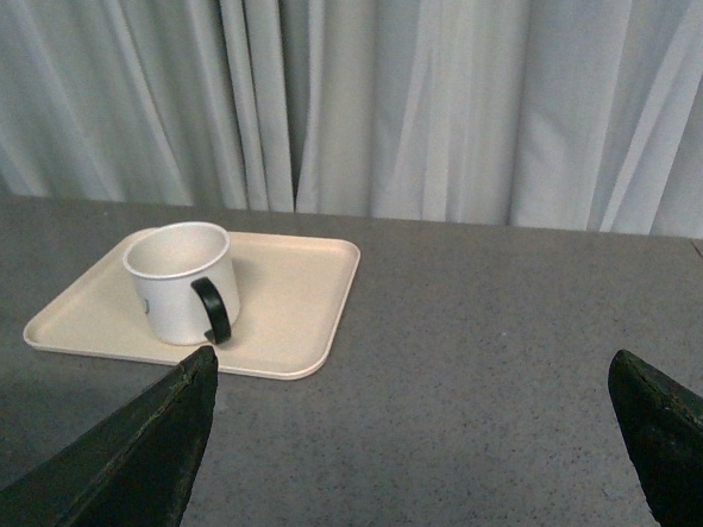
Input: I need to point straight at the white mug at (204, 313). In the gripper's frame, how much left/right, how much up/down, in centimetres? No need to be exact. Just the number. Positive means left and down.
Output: +16, +18
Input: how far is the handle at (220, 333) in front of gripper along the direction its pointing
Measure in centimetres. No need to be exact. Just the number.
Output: 24
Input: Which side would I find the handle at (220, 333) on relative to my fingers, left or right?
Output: left
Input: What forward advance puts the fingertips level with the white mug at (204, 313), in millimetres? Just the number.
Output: 257
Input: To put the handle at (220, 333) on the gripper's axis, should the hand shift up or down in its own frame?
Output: down
